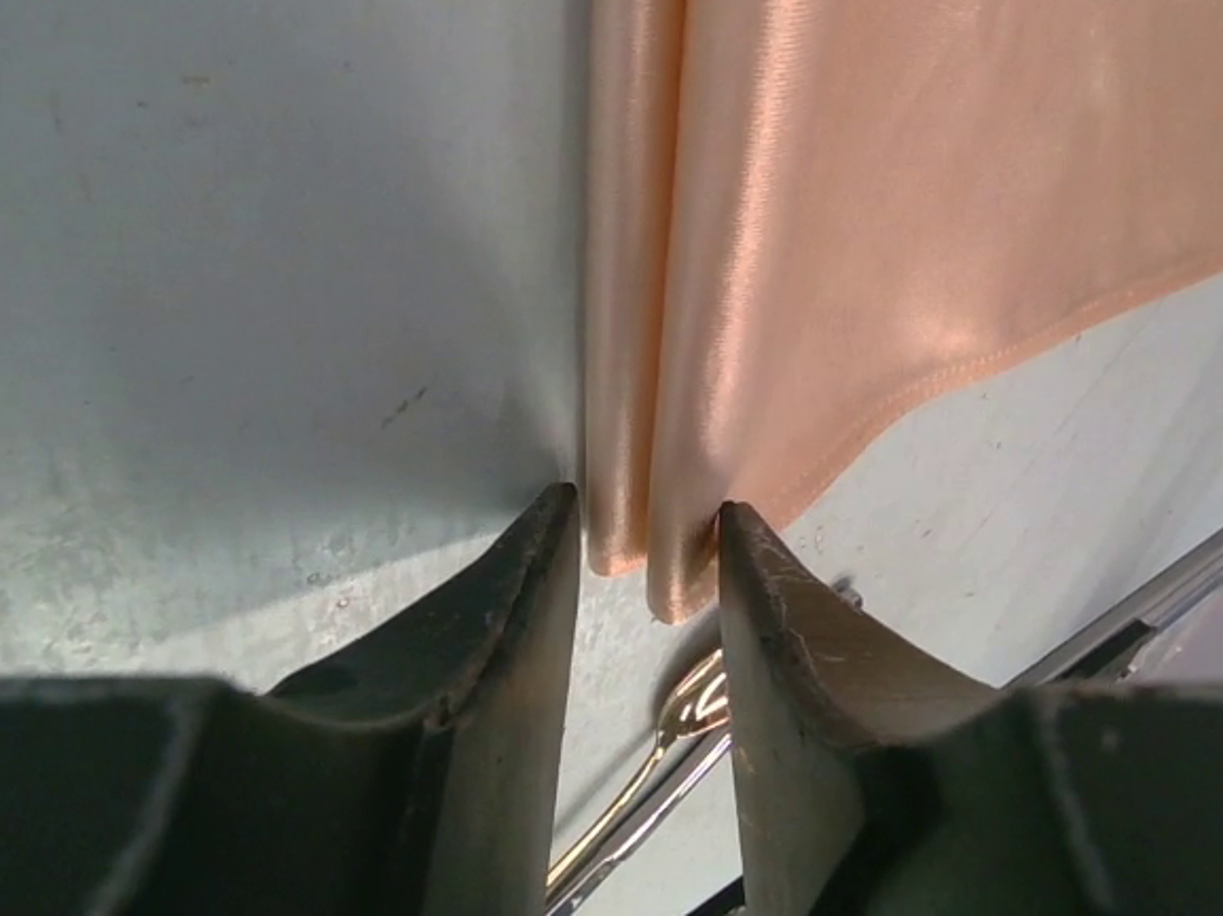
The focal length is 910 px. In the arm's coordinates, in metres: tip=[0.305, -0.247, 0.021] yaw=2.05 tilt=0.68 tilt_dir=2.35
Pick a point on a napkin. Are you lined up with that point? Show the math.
Napkin: pixel (940, 155)
Where the gripper would land if lowered vertically: (632, 507)
Error right in the image: about 0.073 m
Error up in the image: about 0.040 m
Image right, in the arm's axes = (cos(yaw), sin(yaw)) = (cos(2.05), sin(2.05)) = (-0.461, 0.887)
Image up, in the arm's axes = (-sin(yaw), cos(yaw)) = (-0.887, -0.461)
Move = error right * image right + error up * image up = 0.073 * (-0.461, 0.887) + 0.040 * (-0.887, -0.461) = (-0.069, 0.046) m
Goal = tip + move = (0.305, -0.247) + (-0.069, 0.046) = (0.236, -0.201) m
Distance to move = sqrt((-0.069)^2 + 0.046^2) = 0.083 m
Lined up (within 0.02 m)? 0.083 >= 0.02, so no
